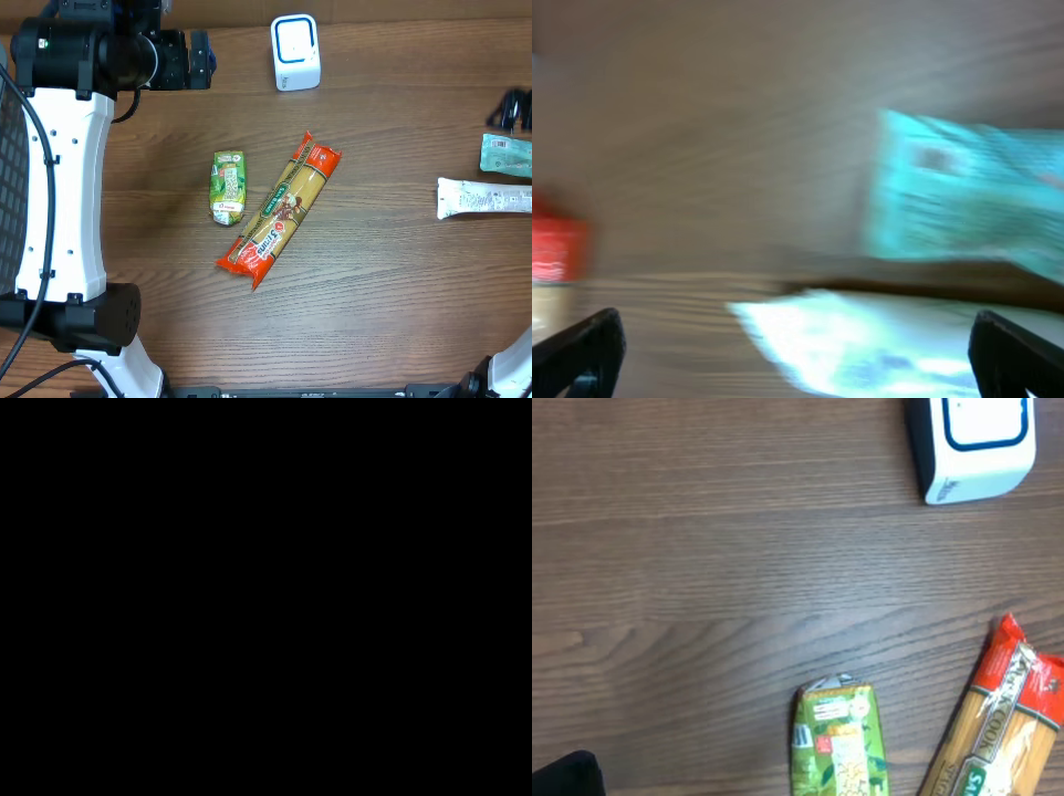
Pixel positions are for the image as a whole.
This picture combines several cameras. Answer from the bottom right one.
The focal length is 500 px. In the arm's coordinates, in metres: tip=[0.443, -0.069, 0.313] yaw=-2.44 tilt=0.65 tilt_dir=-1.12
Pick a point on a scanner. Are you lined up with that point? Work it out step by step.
Scanner: at (976, 412)
Spot straight below the gripper: (783, 710)
Gap right in the image ≈ 0.139 m
Gap up in the image ≈ 0.232 m
Image right, in the arm's axes = (cos(yaw), sin(yaw)) = (cos(-2.44), sin(-2.44)) = (-0.764, -0.645)
Image up, in the arm's axes = (-sin(yaw), cos(yaw)) = (0.645, -0.764)
Move = gap right × image right + gap up × image up = 0.139 × (-0.764, -0.645) + 0.232 × (0.645, -0.764) = (0.043, -0.267) m
Goal = tip + move = (0.443, -0.069) + (0.043, -0.267) = (0.486, -0.336) m
Length of the move = √(0.043² + (-0.267)²) = 0.270 m
Lined up (within 0.02 m)? 0.270 ≥ 0.02, so no
